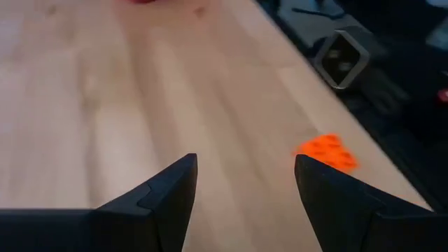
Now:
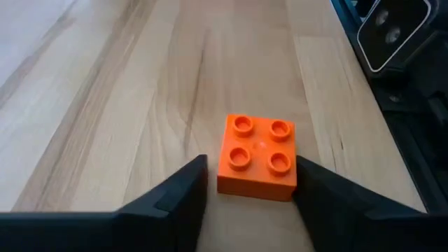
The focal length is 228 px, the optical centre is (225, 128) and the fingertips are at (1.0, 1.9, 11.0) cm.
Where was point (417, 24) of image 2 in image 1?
[358, 62]
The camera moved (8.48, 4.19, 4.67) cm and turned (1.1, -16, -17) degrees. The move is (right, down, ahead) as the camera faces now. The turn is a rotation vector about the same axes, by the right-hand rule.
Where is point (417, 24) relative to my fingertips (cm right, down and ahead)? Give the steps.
Match in image 1: (358, 62)
Lens distortion: small
Corrected for the turn = (358, 62) rotated by (-1.1, 16, 17) degrees = (480, 114)
Disparity in y = 114 - 24 = 90 px
Pixels from centre = 114 - 128 = -14 px
Depth = (focal length · move down - pixels from centre · move ahead) / disparity = (228 · 4.19 - (-14) · 4.67) / 90 = (955.32 - (-65.38)) / 90 = 1020.7 / 90 = 11.3 cm
Right of the camera ≈ 9.6 cm
Down from the camera ≈ -5.3 cm
From the fingertips = (right, down, depth) - fingertips = (9.6, -5.3, 11.3) - (1.0, 1.9, 11.0) = (8.6, -7.2, 0.3) cm
Would the fingertips close on that exact spot? no
